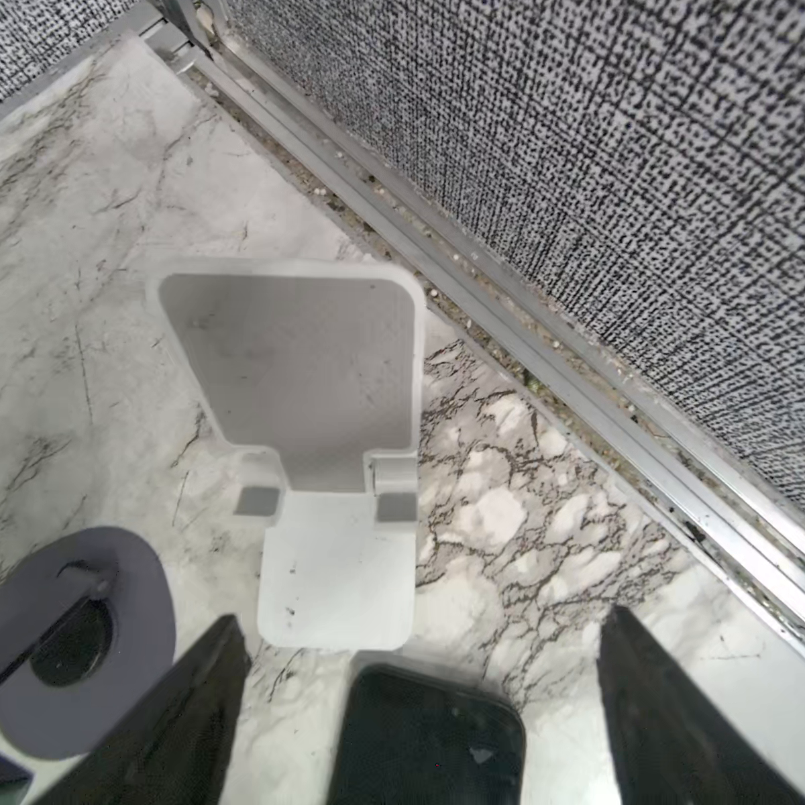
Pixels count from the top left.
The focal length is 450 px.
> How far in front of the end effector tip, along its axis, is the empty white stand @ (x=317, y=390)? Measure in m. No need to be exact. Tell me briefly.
0.05 metres along the approach axis.
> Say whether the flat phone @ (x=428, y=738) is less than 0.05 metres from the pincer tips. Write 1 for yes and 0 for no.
0
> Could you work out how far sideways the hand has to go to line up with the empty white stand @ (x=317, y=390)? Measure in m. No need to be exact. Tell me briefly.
Probably 0.02 metres left.
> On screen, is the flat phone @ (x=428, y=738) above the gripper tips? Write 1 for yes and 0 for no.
0.
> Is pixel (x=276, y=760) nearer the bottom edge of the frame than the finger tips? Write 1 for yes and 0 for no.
1.
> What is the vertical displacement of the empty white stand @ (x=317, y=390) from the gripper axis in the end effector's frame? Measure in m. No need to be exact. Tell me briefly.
0.03 metres up in the wrist view.
